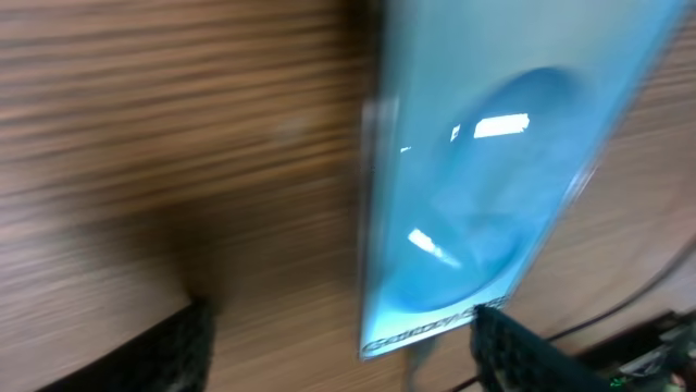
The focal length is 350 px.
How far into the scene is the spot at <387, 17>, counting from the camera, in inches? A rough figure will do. 2 in
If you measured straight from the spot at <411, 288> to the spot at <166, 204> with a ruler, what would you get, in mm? 76 mm
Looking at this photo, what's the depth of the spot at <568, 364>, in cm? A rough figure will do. 6 cm
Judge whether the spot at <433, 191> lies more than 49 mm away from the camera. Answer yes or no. yes
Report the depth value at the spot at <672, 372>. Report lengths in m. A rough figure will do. 0.46 m
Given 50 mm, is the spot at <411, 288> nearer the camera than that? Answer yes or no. no
